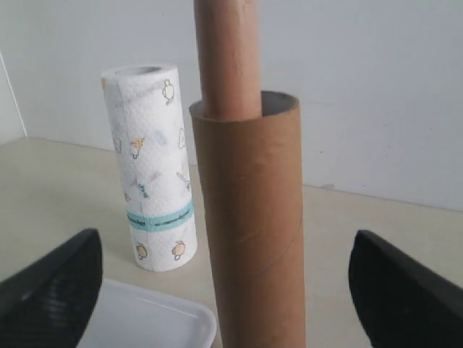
jaw tip to the paper towel roll at pixel (150, 163) distance: 29 cm
